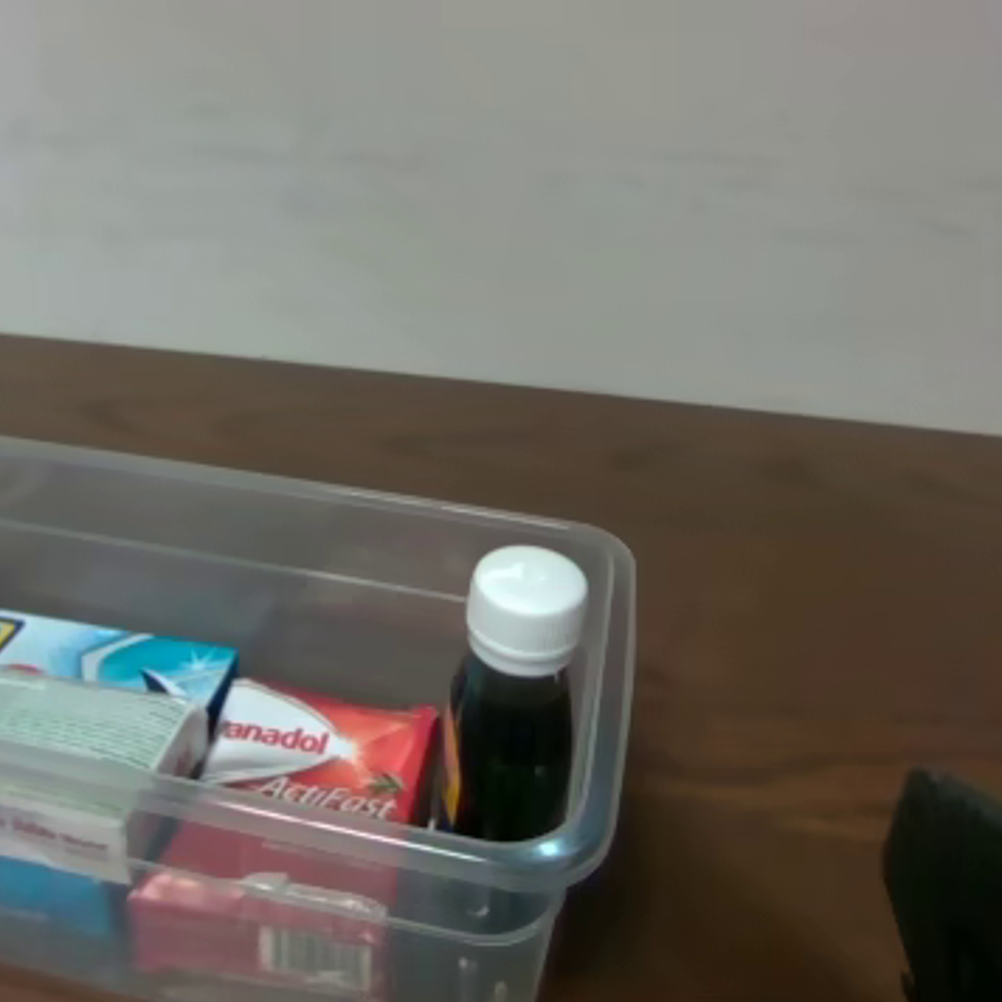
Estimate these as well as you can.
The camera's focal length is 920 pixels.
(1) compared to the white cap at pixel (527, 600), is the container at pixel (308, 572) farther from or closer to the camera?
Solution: Farther
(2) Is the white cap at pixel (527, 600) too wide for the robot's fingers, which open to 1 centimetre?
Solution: Yep
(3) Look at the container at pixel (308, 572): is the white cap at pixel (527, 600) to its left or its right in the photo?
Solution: Right
